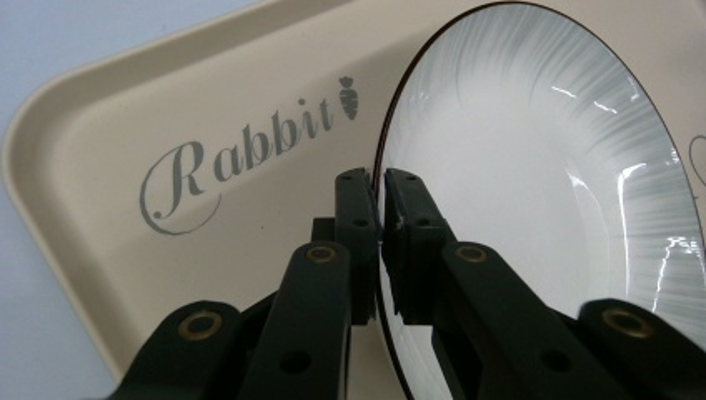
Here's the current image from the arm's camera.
Is the point at column 260, row 109 nearer than 330 mm to the camera or not? (Y/N) Y
What depth does the camera see the point at column 213, row 150 at? [mm] roughly 143 mm
Camera-to-point at column 628, row 239 range? [mm] roughly 177 mm
Is the point at column 165, row 144 at a shallower depth than the point at column 403, row 212? (Y/N) N
Camera distance of the point at column 242, row 129? [mm] roughly 147 mm
How far does the point at column 132, row 67 lie from the point of view of this shot? [mm] roughly 133 mm
